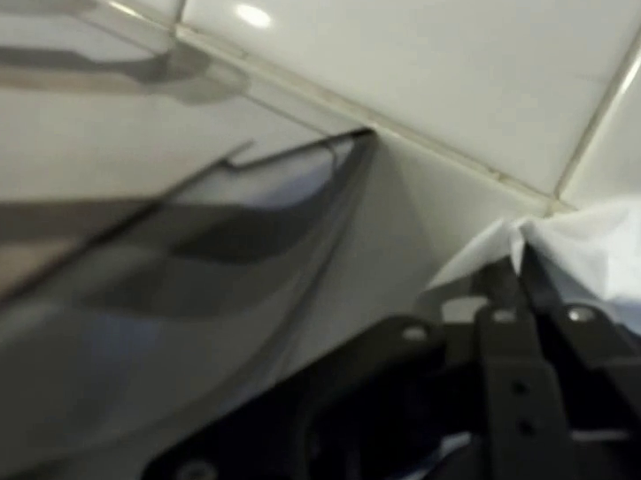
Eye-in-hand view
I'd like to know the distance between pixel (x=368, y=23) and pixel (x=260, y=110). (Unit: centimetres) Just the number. 4.5
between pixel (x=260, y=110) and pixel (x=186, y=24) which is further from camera pixel (x=186, y=24)
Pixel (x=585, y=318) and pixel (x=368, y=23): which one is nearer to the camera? pixel (x=585, y=318)
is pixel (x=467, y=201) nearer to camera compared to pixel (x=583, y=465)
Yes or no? No.
